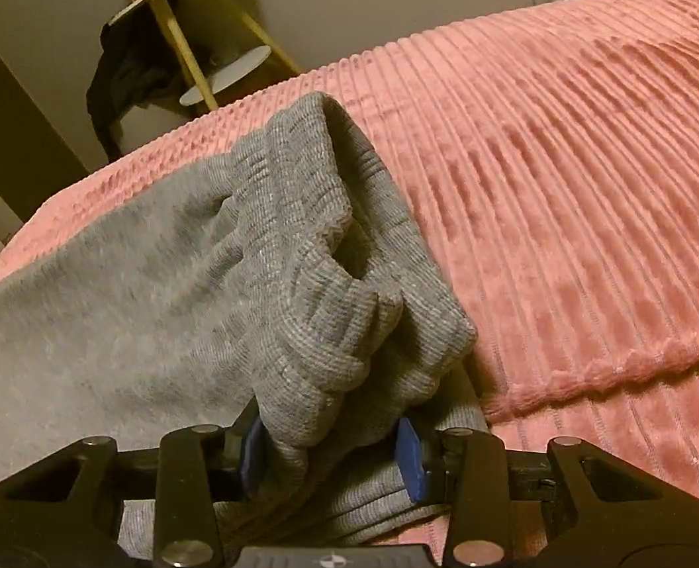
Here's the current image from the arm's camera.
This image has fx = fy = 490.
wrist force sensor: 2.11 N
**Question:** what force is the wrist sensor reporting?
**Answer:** The wrist sensor reports 2.11 N.

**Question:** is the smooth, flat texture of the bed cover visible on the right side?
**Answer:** It's ribbed, not smooth

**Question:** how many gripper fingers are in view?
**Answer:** Two

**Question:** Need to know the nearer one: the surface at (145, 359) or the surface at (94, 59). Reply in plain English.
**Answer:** The surface at (145, 359) sits closer.

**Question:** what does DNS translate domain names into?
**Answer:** IP addresses

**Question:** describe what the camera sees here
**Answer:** A black two-fingered gripper is at a bunched-up grey knit garment lying on a ribbed pink cover, with yellow legs and something dark in the background.

